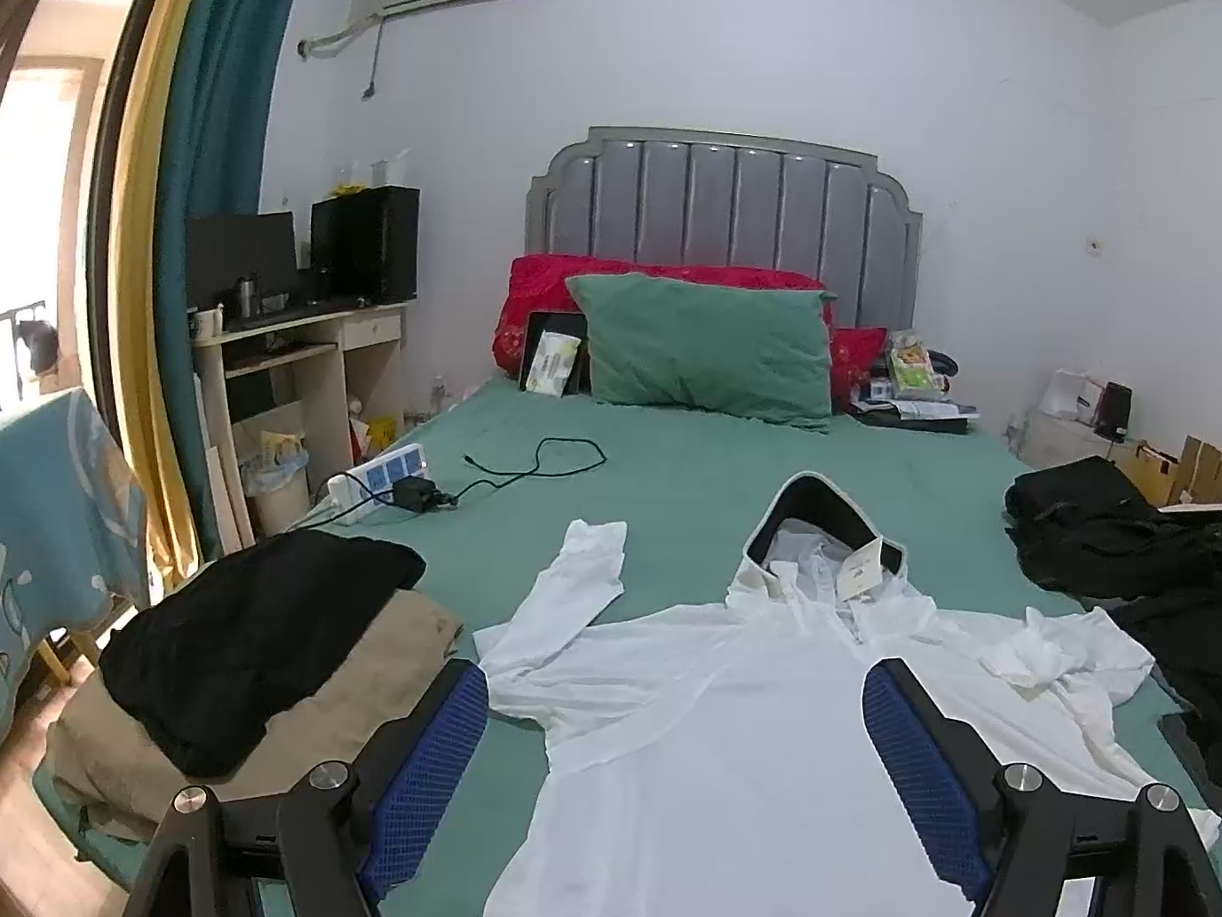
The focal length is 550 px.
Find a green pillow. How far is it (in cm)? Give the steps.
Location: (664, 343)
Opposite edges: (588, 337), (829, 361)
Size in pixels = √((829 - 588)² + (361 - 337)²) = 242 px
True size ≈ 62.3 cm
Depth = focal length · true size / size in pixels = 550 · 62.3 / 242 = 141.6 cm
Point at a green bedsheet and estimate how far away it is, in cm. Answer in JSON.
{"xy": [689, 480], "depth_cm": 94.2}
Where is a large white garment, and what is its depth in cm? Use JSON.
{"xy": [718, 889], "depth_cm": 28.6}
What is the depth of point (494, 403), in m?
1.33
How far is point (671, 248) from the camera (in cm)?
180.3
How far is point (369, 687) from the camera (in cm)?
37.1
